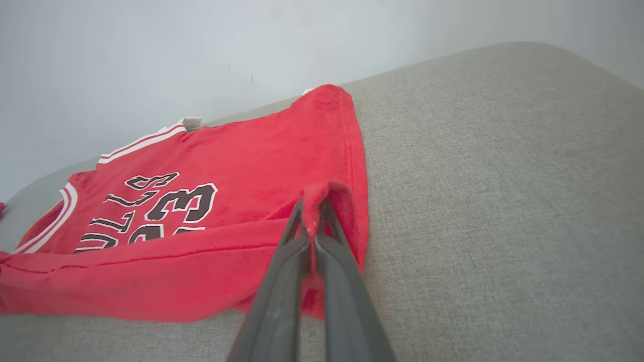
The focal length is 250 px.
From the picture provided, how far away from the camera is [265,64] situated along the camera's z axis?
19.19 inches

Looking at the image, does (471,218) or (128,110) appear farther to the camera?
(128,110)

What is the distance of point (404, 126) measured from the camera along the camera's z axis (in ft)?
0.820

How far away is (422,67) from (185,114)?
50.6 centimetres

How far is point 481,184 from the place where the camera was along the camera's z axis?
182mm

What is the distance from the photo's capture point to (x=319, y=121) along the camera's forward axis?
266mm

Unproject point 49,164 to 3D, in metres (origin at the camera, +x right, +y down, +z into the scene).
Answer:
(-0.782, -0.100, 0.661)

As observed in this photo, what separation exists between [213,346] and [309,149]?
180mm

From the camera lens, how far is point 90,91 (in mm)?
520

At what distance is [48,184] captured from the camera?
43.9 centimetres

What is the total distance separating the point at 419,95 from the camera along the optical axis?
0.287 metres

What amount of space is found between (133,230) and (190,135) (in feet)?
0.544

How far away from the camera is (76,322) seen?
202 millimetres

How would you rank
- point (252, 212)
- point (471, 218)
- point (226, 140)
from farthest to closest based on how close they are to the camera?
1. point (226, 140)
2. point (252, 212)
3. point (471, 218)

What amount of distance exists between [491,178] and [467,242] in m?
0.061

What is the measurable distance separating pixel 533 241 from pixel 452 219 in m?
0.047

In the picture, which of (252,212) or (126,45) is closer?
(252,212)

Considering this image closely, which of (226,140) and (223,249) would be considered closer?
(223,249)

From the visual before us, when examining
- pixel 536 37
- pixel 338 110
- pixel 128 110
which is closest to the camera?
pixel 338 110

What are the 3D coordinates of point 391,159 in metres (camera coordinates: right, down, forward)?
(0.060, -0.036, 0.221)

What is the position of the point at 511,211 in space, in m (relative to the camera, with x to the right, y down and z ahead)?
(0.125, 0.008, 0.163)

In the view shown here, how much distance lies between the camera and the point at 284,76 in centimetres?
50.3

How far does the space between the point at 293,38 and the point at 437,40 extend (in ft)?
0.883
